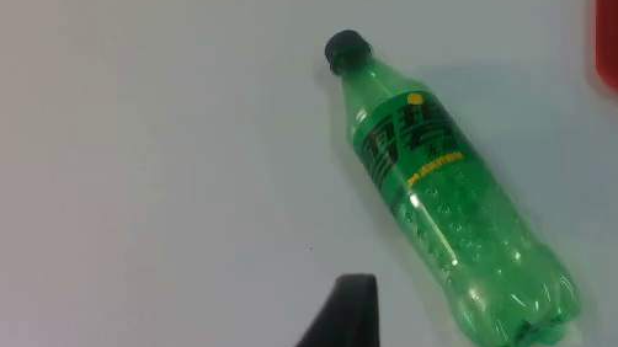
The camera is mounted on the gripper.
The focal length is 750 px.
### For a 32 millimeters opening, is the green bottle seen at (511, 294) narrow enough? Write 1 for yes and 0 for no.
0

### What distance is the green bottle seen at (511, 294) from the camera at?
37.7 centimeters

